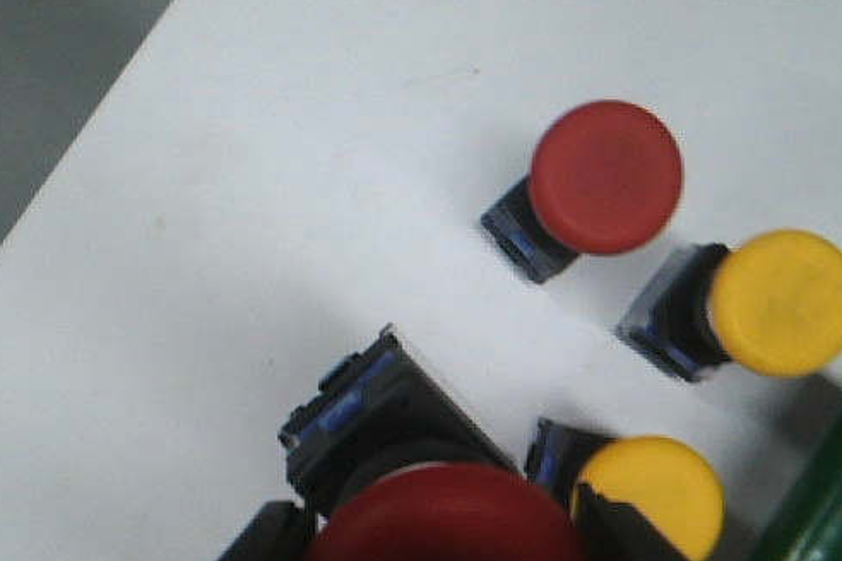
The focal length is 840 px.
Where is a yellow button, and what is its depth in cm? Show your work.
Position in the image: (784, 293)
Opposite edges: (784, 230), (784, 375)
Apparent size = 375 - 230 = 145 px
Physical size: about 3.6 cm
Distance = focal length * physical size / apparent size = 840 * 3.6 / 145 = 20.9 cm
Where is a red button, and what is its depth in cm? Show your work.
Position in the image: (604, 182)
Opposite edges: (529, 177), (681, 177)
Apparent size = 681 - 529 = 152 px
Physical size: about 3.8 cm
Distance = focal length * physical size / apparent size = 840 * 3.8 / 152 = 21.0 cm
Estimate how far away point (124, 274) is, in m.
0.266
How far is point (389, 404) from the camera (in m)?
0.153
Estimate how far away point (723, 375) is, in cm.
28.7
